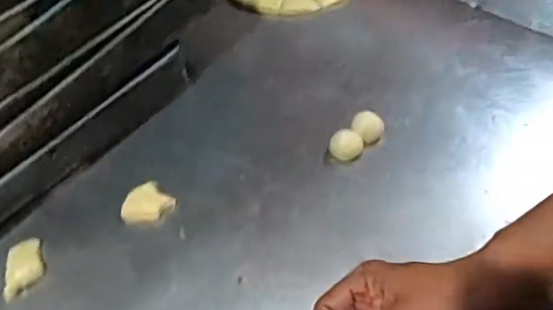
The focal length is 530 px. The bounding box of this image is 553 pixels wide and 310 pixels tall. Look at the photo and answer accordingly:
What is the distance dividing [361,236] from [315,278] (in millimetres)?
65

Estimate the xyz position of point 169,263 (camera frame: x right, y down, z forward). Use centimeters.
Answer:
(-10.6, 10.6, 54.0)

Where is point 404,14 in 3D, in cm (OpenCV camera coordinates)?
(18.2, -20.0, 73.1)

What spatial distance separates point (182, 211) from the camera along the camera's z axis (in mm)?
573

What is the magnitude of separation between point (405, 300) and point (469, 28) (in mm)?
490

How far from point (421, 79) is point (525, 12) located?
0.200m

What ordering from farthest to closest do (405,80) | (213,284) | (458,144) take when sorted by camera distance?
(405,80), (458,144), (213,284)

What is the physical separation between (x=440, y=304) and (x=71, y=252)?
1.270 ft

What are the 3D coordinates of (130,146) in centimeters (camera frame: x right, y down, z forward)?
(-16.7, -1.1, 61.3)

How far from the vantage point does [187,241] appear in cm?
55.2

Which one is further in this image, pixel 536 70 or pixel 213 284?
pixel 536 70

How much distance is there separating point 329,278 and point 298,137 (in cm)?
17.2

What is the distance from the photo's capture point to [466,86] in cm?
63.5

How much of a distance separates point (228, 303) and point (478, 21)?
49.8 centimetres

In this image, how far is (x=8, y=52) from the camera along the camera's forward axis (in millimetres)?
458

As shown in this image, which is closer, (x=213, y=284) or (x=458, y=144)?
(x=213, y=284)

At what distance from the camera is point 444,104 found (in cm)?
62.1

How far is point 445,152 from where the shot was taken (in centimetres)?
58.5

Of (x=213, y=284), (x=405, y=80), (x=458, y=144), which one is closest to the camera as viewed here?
(x=213, y=284)

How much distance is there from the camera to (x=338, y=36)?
0.709m

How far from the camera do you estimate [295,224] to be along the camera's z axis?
55.3 centimetres

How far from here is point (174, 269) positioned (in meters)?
0.535

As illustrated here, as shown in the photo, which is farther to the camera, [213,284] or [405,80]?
[405,80]
